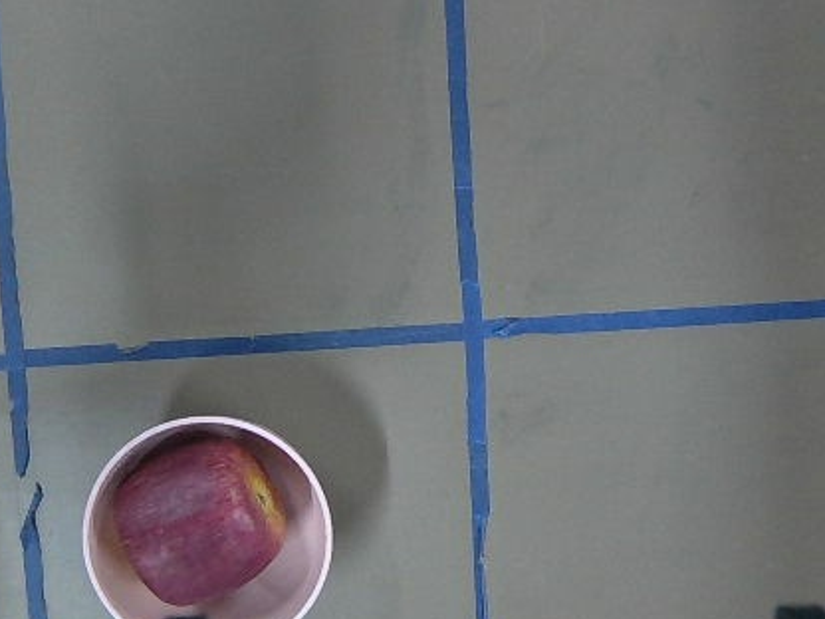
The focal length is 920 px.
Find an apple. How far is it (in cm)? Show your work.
Pixel: (201, 516)
Opposite edges: (129, 560), (268, 476)
Span in pixels = √((268 - 129)² + (560 - 476)²) = 162 px
Real span ≈ 7.5 cm
Depth = focal length × real span / span in pixels = 920 × 7.5 / 162 = 42.6 cm
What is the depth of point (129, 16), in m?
0.47
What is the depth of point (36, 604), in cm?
49.8
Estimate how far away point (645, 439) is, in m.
0.50
